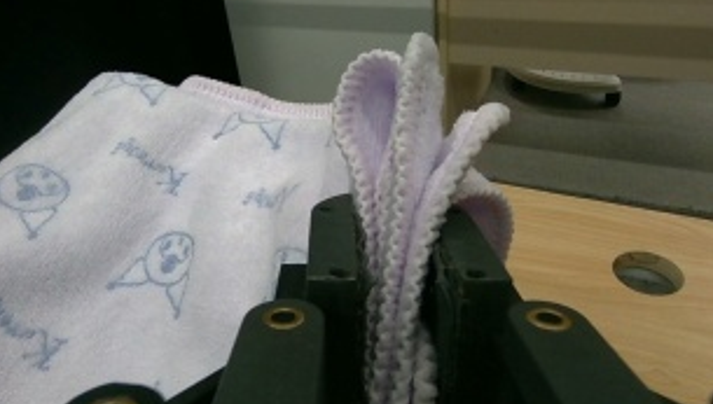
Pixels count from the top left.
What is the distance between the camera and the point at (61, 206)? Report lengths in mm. 148 millimetres
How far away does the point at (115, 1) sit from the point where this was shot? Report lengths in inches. 45.8 inches
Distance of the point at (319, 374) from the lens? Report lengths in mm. 61 millimetres
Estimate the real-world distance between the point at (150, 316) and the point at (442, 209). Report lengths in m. 0.081 metres
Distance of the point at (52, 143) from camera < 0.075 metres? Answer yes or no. no
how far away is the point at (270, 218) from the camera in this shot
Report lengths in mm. 155 millimetres
